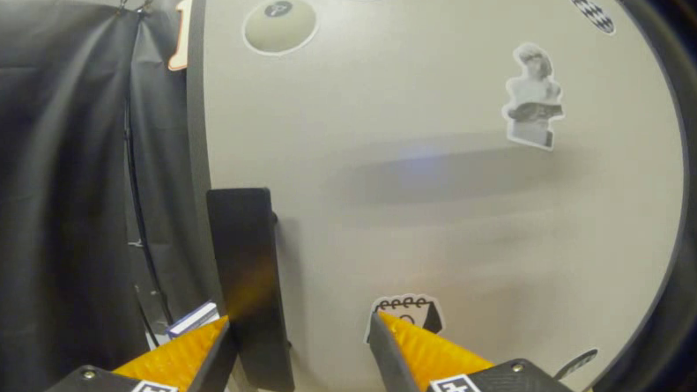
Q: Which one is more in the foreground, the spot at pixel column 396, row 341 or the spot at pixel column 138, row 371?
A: spot at pixel column 138, row 371
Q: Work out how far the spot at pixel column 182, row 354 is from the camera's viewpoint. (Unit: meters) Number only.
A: 0.085
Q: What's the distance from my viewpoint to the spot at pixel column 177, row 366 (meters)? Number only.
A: 0.076
